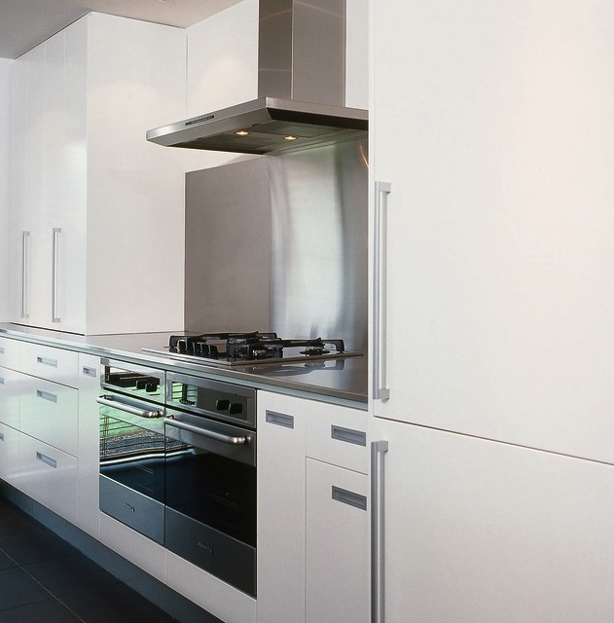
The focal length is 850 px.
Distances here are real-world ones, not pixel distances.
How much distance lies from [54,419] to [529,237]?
321cm

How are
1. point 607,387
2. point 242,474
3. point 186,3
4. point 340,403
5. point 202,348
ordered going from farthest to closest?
point 186,3, point 202,348, point 242,474, point 340,403, point 607,387

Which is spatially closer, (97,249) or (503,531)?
(503,531)

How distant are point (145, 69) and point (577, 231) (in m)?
3.46

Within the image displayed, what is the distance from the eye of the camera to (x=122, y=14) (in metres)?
4.37

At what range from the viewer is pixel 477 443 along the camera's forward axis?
1.73m

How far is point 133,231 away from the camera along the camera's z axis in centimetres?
455

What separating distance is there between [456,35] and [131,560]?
2.56 meters

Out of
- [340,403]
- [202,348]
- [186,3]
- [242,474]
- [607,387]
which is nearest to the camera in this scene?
[607,387]

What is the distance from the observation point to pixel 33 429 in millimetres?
4537

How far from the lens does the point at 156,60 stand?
452cm

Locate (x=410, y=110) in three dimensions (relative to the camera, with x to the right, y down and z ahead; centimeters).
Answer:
(23, -45, 189)

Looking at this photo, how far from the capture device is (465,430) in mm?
1757

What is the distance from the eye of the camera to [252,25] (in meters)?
3.99

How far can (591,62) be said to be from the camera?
146 centimetres

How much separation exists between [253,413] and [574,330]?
4.58 ft

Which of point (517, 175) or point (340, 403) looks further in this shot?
point (340, 403)

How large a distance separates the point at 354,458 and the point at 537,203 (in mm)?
929

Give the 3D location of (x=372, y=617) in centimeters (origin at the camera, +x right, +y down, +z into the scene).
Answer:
(15, 69, 197)

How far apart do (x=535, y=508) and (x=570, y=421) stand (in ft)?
0.66

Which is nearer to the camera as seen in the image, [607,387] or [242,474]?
[607,387]

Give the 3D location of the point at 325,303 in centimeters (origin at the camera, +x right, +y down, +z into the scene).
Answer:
(9, -4, 359)

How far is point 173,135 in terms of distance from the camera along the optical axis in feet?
11.7
